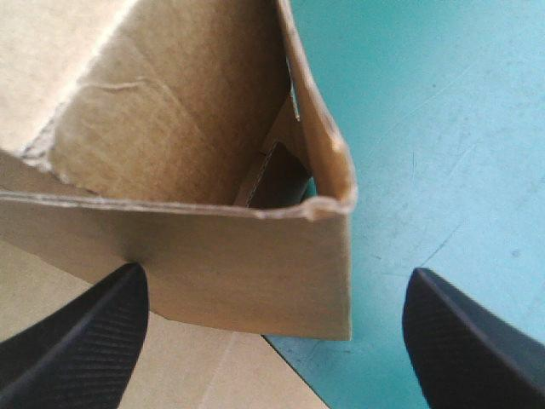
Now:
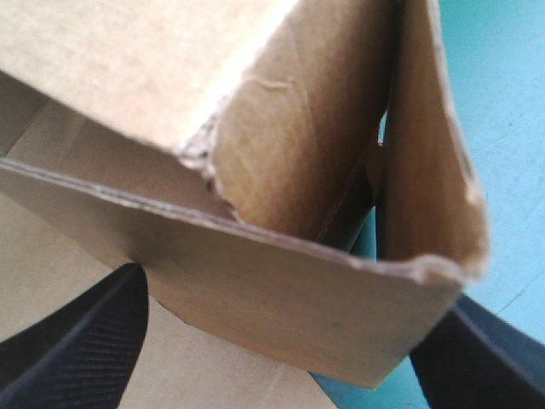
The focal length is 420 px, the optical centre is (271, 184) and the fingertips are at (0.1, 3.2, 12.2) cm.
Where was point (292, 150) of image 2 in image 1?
[164, 138]
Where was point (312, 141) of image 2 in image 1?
[190, 127]
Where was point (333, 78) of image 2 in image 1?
[200, 70]
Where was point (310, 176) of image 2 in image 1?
[199, 158]
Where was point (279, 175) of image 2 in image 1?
[152, 161]
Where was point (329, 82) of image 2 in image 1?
[195, 74]
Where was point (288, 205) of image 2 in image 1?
[174, 186]
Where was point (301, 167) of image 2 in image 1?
[183, 151]
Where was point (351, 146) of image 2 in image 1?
[250, 126]
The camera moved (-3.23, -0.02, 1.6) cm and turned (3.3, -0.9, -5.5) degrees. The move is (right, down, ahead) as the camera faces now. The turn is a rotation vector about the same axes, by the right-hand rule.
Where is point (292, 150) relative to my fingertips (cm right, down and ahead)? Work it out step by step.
In image 1: (164, 138)
Lens distortion: small
With the camera's turn undone = (164, 138) rotated by (-3.3, 0.9, 5.5) degrees = (175, 153)
Parallax in x = 175 - 292 = -117 px
Pixels from centre = 175 - 271 = -96 px
Depth = (focal length * move right - pixels from centre * move ahead) / parallax = (420 * (-3.23) - (-96) * 1.6) / (-117) = (-1356.6 - (-153.6)) / (-117) = -1203 / (-117) = 10.3 cm
Right of the camera = (x - centre x) * depth / focal length = (292 - 271) * 10.3 / 420 = 0.5 cm
Down from the camera = (y - centre y) * depth / focal length = (150 - 184) * 10.3 / 420 = -0.8 cm
From the fingertips = (right, down, depth) - fingertips = (0.5, -0.8, 10.3) - (0.1, 3.2, 12.2) = (0.4, -4.0, -1.9) cm
If I closed now, would that point be between the fingertips? no
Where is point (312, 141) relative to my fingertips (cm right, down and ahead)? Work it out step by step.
In image 1: (190, 127)
Lens distortion: small
With the camera's turn undone = (190, 127) rotated by (-3.3, 0.9, 5.5) degrees = (202, 144)
Parallax in x = 202 - 312 = -110 px
Pixels from centre = 202 - 271 = -69 px
Depth = (focal length * move right - pixels from centre * move ahead) / parallax = (420 * (-3.23) - (-69) * 1.6) / (-110) = (-1356.6 - (-110.4)) / (-110) = -1246.2 / (-110) = 11.3 cm
Right of the camera = (x - centre x) * depth / focal length = (312 - 271) * 11.3 / 420 = 1.1 cm
Down from the camera = (y - centre y) * depth / focal length = (141 - 184) * 11.3 / 420 = -1.2 cm
From the fingertips = (right, down, depth) - fingertips = (1.1, -1.2, 11.3) - (0.1, 3.2, 12.2) = (1.0, -4.4, -0.9) cm
If I closed now, would that point be between the fingertips? no
